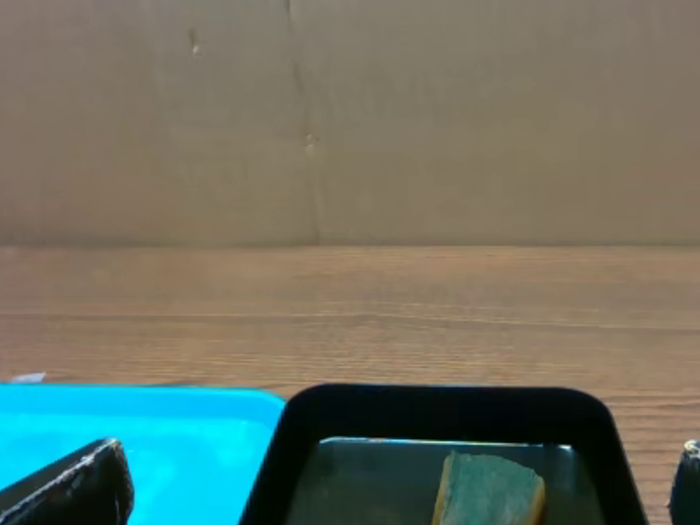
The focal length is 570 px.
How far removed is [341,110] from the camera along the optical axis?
594mm

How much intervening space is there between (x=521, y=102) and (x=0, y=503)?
561mm

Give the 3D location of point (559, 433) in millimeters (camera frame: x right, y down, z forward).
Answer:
(126, 103, 330)

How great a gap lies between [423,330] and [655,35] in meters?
0.35

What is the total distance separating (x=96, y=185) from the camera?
69.2 centimetres

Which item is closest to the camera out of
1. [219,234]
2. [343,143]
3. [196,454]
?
[196,454]

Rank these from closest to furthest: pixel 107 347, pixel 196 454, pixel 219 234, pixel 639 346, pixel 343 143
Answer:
pixel 196 454
pixel 639 346
pixel 107 347
pixel 343 143
pixel 219 234

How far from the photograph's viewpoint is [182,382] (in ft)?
1.47

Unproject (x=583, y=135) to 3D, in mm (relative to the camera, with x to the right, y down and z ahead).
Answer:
(239, -130, 558)

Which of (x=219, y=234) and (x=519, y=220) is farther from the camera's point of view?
(x=219, y=234)

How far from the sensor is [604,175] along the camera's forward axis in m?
0.57

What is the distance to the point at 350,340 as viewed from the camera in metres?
0.48

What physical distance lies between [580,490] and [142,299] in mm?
443

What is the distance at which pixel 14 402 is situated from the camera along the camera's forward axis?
17.15 inches

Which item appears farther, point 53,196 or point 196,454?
point 53,196

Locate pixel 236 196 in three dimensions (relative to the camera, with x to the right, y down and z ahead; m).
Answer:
(-0.128, -0.076, 0.664)

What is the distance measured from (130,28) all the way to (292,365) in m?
0.39

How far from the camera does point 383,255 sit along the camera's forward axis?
627mm

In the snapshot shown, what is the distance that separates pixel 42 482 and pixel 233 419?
327 mm

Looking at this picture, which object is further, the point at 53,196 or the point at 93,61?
the point at 53,196

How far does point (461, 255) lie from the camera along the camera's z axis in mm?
609

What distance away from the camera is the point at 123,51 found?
0.61 meters

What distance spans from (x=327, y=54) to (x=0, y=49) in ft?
1.17
